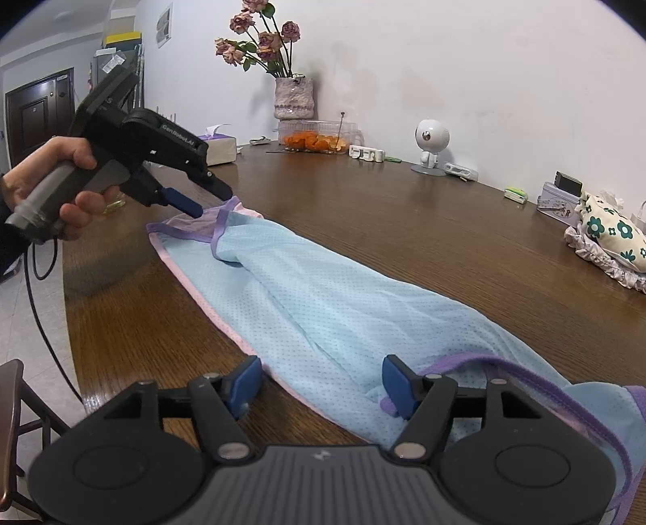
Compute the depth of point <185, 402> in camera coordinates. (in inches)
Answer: The distance between the lens and point <185, 402> is 3.2 in.
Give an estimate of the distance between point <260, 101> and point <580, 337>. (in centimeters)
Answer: Point <580, 337> lies at a distance from point <260, 101> of about 133.3 cm.
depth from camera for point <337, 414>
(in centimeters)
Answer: The z-distance from the camera to point <337, 414> is 13.4 cm.
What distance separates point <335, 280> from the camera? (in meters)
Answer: From where the picture was taken, point <335, 280> is about 0.225 m away.
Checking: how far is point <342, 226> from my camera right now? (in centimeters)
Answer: Point <342, 226> has a depth from the camera of 35.2 cm.
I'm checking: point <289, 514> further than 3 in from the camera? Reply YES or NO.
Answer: NO
